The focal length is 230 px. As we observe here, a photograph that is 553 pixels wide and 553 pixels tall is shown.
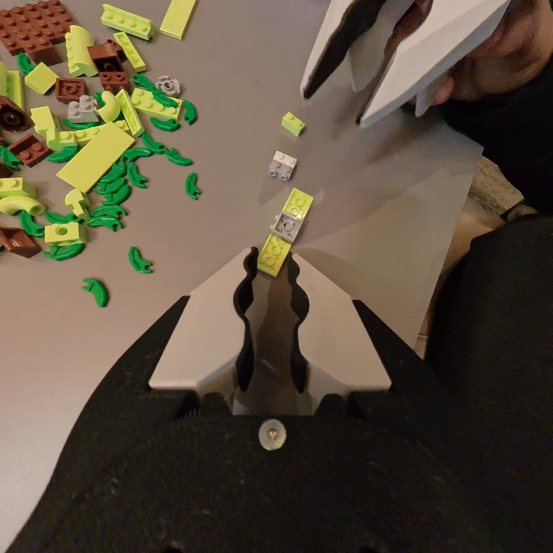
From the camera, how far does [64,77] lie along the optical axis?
158mm

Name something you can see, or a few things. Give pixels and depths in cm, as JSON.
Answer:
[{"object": "small grey square plate", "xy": [285, 227], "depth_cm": 15.6}, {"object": "small lime brick", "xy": [293, 123], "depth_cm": 17.5}]

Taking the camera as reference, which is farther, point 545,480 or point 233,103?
point 233,103

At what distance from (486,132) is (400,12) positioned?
127 millimetres

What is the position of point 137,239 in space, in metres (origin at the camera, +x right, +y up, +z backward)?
(-0.086, 0.023, -0.143)

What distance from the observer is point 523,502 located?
0.105 meters

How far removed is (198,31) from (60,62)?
0.340 feet

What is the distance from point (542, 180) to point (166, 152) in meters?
0.314

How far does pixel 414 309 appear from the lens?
6.49 inches

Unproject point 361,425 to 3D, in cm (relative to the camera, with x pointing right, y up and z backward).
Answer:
(1.9, -3.3, -5.2)

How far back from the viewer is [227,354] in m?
0.072

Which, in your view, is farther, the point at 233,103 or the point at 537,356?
the point at 233,103

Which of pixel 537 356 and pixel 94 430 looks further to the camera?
pixel 537 356

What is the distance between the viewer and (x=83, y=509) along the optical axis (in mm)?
40

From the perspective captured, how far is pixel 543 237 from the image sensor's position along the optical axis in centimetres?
16.0

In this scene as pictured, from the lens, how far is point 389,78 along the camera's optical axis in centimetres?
9.7

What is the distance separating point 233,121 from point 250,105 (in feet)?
0.069

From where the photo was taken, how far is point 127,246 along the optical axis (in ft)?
0.463
